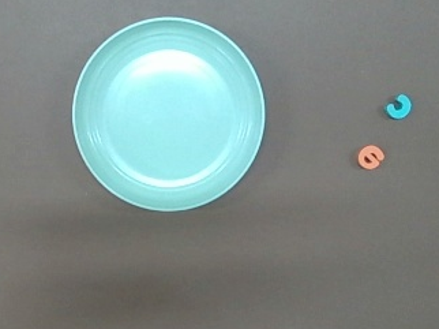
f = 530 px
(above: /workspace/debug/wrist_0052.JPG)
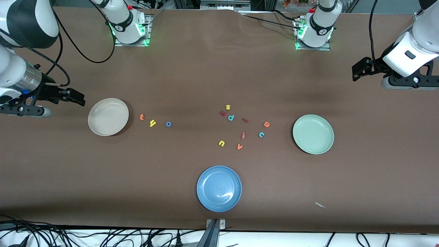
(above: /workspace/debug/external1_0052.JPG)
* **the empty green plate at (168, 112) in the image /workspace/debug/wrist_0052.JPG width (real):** 197 millimetres
